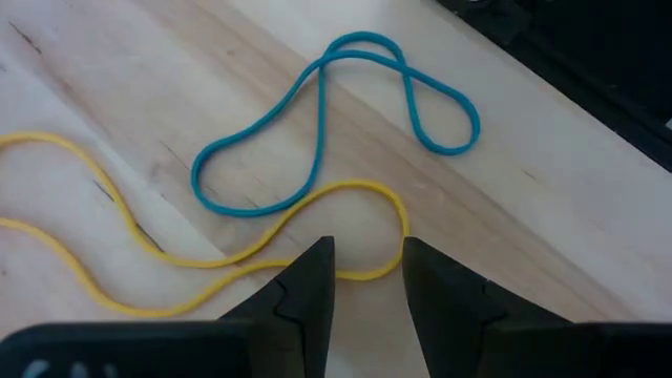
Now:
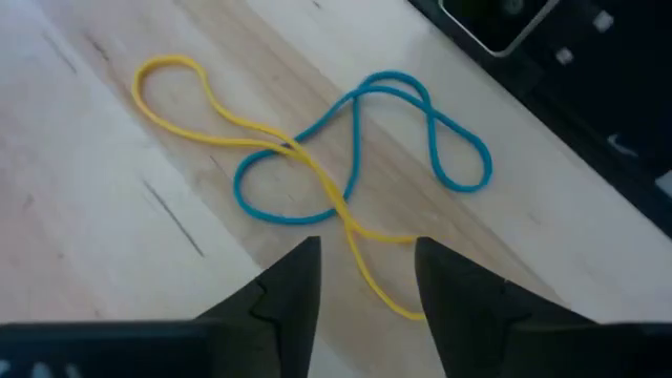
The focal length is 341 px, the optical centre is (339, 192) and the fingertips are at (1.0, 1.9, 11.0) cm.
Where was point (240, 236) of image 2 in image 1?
[208, 230]
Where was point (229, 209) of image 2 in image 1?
[191, 201]
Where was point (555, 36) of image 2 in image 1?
out of view
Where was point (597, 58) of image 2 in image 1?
out of view
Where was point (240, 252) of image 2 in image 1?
[210, 247]
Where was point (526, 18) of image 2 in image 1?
out of view
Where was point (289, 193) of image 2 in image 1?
[257, 178]
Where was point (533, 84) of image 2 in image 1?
[519, 31]
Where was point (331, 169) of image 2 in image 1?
[302, 146]
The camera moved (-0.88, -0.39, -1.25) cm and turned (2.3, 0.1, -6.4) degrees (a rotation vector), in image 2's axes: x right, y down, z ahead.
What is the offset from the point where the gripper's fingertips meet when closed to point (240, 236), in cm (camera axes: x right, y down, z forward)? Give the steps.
In image 1: (208, 230)
Lens distortion: small
Without the rotation = (208, 230) rotated by (-2.3, -0.1, 6.4) degrees = (203, 229)
Disparity in x = 203 - 240 = -37 px
Pixels from centre = 203 - 339 = -136 px
Depth = (focal length · move right - pixels from centre · move ahead) / disparity = (341 · (-0.88) - (-136) · (-1.25)) / (-37) = (-300.08 - 170) / (-37) = -470.08 / (-37) = 12.7 cm
Right of the camera = (x - centre x) · depth / focal length = (240 - 339) · 12.7 / 341 = -3.7 cm
Down from the camera = (y - centre y) · depth / focal length = (236 - 192) · 12.7 / 341 = 1.6 cm
Offset = (right, down, depth) - fingertips = (-3.7, 1.6, 12.7) - (1.0, 1.9, 11.0) = (-4.7, -0.3, 1.7) cm
Between the fingers? no
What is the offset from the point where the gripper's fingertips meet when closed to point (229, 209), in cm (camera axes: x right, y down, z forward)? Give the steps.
In image 1: (191, 201)
Lens distortion: small
Without the rotation = (191, 201) rotated by (-2.3, -0.1, 6.4) degrees = (189, 198)
Disparity in x = 189 - 229 = -40 px
Pixels from centre = 189 - 339 = -150 px
Depth = (focal length · move right - pixels from centre · move ahead) / disparity = (341 · (-0.88) - (-150) · (-1.25)) / (-40) = (-300.08 - 187.5) / (-40) = -487.58 / (-40) = 12.2 cm
Right of the camera = (x - centre x) · depth / focal length = (229 - 339) · 12.2 / 341 = -3.9 cm
Down from the camera = (y - centre y) · depth / focal length = (209 - 192) · 12.2 / 341 = 0.6 cm
Offset = (right, down, depth) - fingertips = (-3.9, 0.6, 12.2) - (1.0, 1.9, 11.0) = (-4.9, -1.3, 1.2) cm
Between the fingers? no
